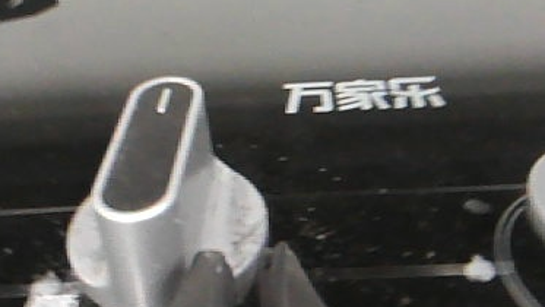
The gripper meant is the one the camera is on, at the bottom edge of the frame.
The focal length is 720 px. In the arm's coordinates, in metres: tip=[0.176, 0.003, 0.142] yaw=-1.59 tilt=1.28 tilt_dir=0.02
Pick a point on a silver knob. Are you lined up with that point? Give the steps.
Silver knob: pixel (165, 201)
Going straight down, the gripper lands at: (243, 303)
Gap right in the picture: about -0.013 m
Gap up in the picture: about 0.017 m
Picture right, in the arm's axes = (cos(yaw), sin(yaw)) = (cos(-1.59), sin(-1.59)) = (-0.019, -1.000)
Picture up, in the arm's axes = (-sin(yaw), cos(yaw)) = (1.000, -0.019)
Move = gap right * picture right + gap up * picture up = -0.013 * (-0.019, -1.000) + 0.017 * (1.000, -0.019) = (0.017, 0.013) m
New position = tip + move = (0.176, 0.003) + (0.017, 0.013) = (0.193, 0.016) m
Distance to move = sqrt(0.017^2 + 0.013^2) = 0.021 m
Lined up (within 0.02 m)? 0.021 >= 0.02, so no
